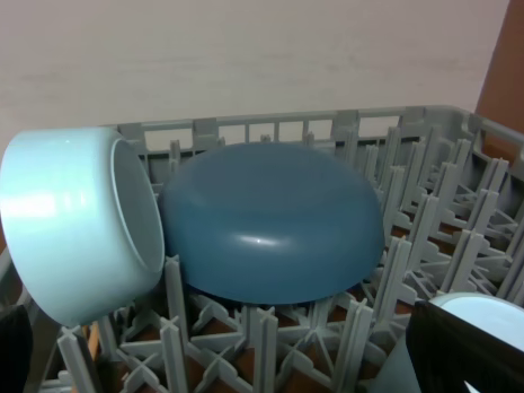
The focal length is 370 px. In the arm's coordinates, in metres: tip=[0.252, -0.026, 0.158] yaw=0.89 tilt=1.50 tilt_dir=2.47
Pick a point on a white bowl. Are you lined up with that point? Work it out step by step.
White bowl: at (79, 208)
Where the gripper would land if lowered vertically: below the image
Offset right in the image: about -0.065 m
Offset up in the image: about 0.076 m
Image right, in the arm's axes = (cos(yaw), sin(yaw)) = (cos(0.89), sin(0.89)) = (0.629, 0.777)
Image up, in the arm's axes = (-sin(yaw), cos(yaw)) = (-0.777, 0.629)
Move = offset right * image right + offset up * image up = -0.065 * (0.629, 0.777) + 0.076 * (-0.777, 0.629) = (-0.100, -0.003) m
Target = tip + move = (0.252, -0.026) + (-0.100, -0.003) = (0.152, -0.029) m
Length of the move = sqrt((-0.100)^2 + (-0.003)^2) = 0.100 m
Lined up (within 0.02 m)? 0.100 >= 0.02, so no
